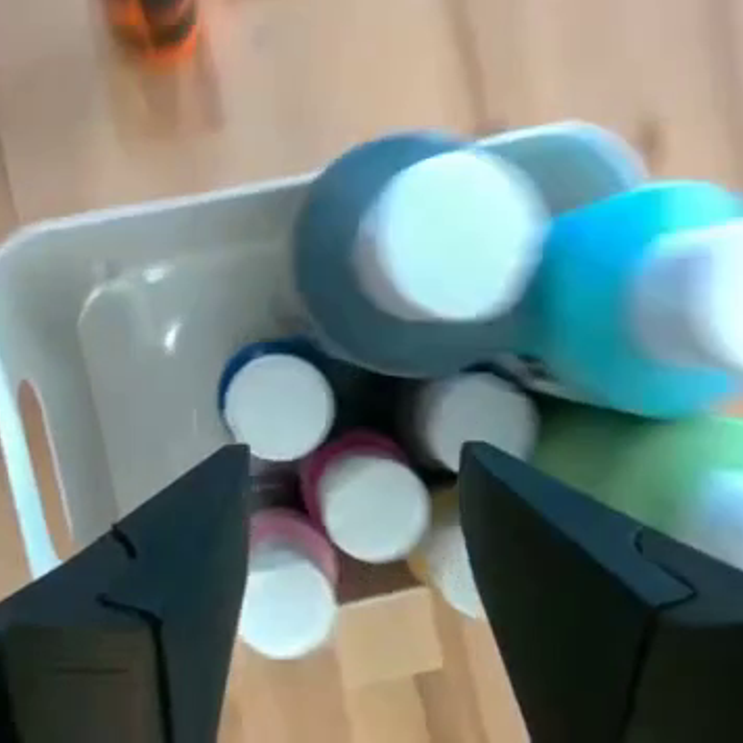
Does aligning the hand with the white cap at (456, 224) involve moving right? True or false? True
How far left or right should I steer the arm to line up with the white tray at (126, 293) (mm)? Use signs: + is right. -81
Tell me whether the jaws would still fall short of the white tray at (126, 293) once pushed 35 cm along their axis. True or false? False
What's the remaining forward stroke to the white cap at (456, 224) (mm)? 13
